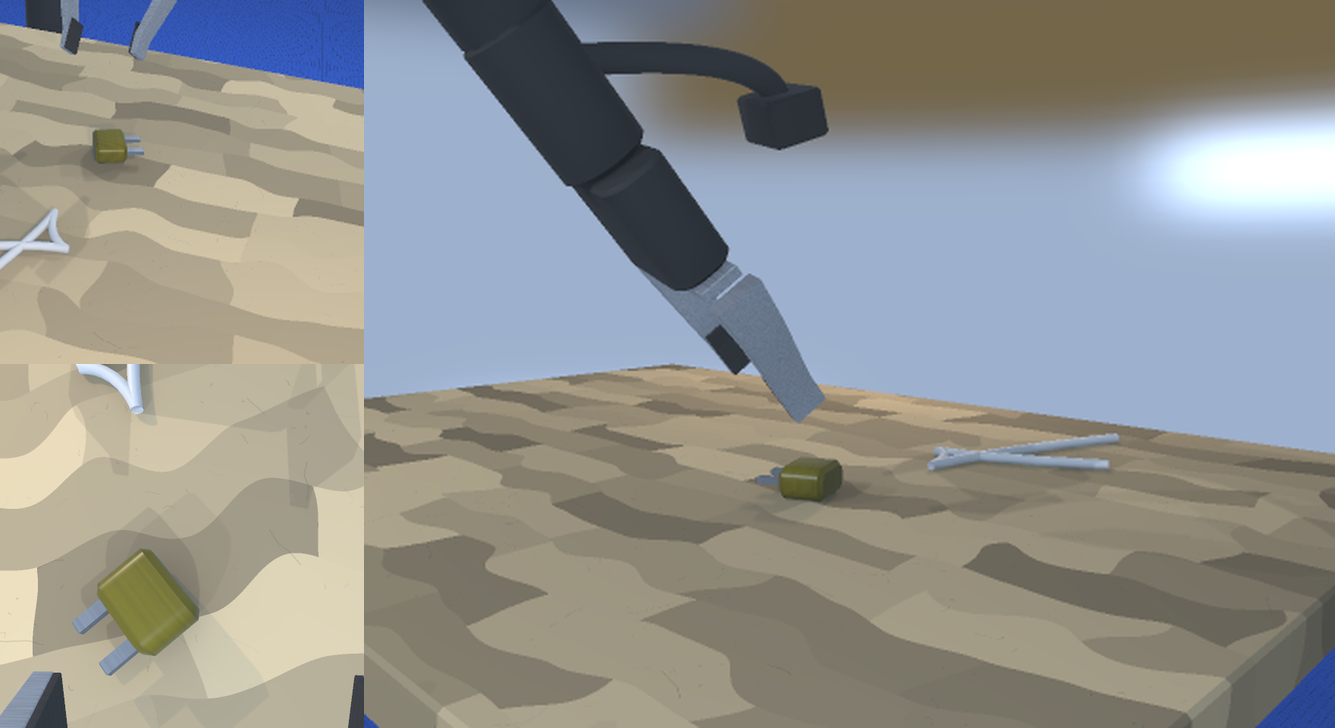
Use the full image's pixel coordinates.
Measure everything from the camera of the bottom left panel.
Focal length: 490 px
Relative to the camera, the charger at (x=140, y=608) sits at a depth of 7.7 in.
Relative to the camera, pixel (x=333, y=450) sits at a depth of 8.6 in.
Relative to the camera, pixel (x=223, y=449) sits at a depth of 9.2 in.
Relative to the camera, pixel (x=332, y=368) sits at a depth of 9.2 in.
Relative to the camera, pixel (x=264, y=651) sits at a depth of 7.8 in.
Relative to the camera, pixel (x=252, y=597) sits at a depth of 8.1 in.
